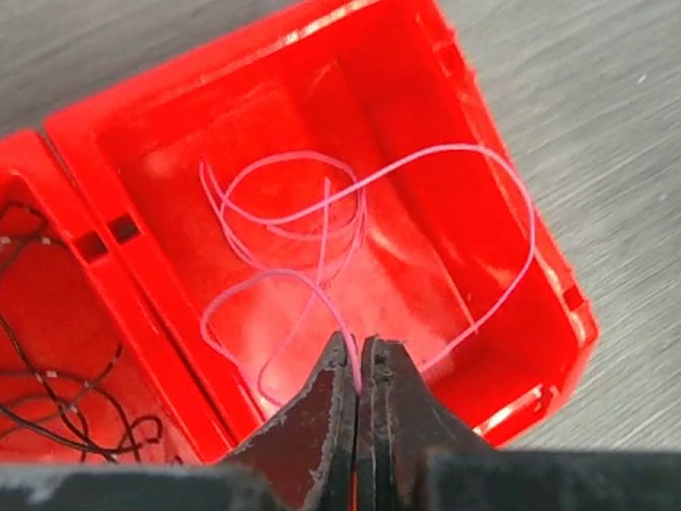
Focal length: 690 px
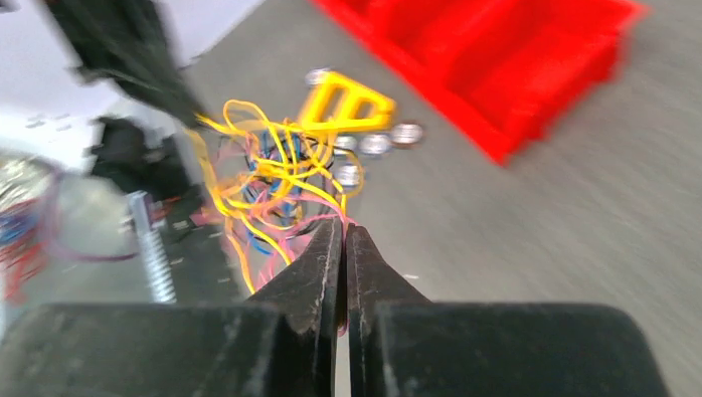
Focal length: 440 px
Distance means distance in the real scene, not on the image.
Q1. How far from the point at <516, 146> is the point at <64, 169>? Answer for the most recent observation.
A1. About 34.0 inches, straight-line.

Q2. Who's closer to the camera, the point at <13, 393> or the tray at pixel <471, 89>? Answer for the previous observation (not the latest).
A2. That would be the tray at pixel <471, 89>.

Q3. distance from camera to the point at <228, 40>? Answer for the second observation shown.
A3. Approximately 30.6 inches.

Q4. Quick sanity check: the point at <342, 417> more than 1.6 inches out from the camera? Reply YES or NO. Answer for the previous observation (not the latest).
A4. YES

